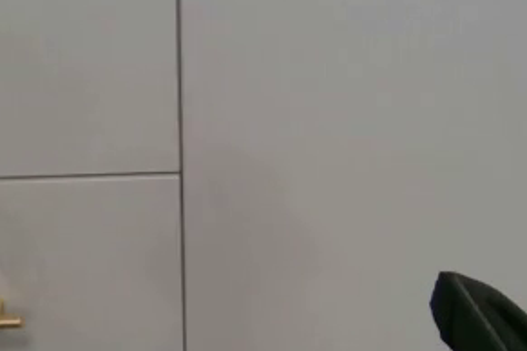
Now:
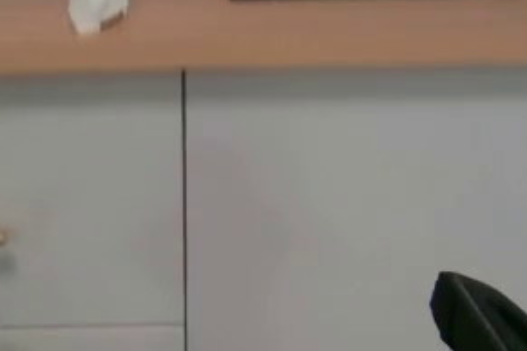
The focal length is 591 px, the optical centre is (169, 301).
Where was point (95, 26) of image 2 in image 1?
out of view
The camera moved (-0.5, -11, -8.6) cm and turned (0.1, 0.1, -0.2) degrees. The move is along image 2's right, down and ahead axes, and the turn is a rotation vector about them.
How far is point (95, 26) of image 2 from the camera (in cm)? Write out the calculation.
In image 1: out of view, so can't triangulate
Depth by eye ≈ 32.9 cm
